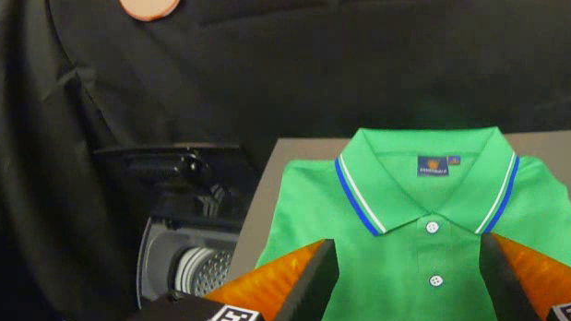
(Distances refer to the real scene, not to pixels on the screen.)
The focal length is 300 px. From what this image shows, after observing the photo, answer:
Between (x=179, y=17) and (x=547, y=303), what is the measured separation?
838 mm

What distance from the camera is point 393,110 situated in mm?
701

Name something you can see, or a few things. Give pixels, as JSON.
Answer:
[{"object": "washing machine", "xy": [185, 257]}]

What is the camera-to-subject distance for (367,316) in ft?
0.621

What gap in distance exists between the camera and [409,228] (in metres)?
0.225

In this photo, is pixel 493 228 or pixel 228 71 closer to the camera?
pixel 493 228

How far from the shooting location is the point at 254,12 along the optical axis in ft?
1.957

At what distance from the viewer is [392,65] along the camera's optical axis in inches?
23.78

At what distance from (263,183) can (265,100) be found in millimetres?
495

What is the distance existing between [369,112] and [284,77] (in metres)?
0.235

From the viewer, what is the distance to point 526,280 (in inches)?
3.26

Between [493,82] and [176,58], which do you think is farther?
[176,58]

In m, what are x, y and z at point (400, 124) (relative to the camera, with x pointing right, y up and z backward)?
(0.294, 0.107, -0.730)

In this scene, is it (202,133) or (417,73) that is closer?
(417,73)

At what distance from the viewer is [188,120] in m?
0.968

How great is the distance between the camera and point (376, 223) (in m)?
0.232

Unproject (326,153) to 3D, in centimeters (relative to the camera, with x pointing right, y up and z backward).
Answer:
(4.7, 0.9, -34.8)

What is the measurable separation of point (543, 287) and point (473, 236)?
13.6 centimetres
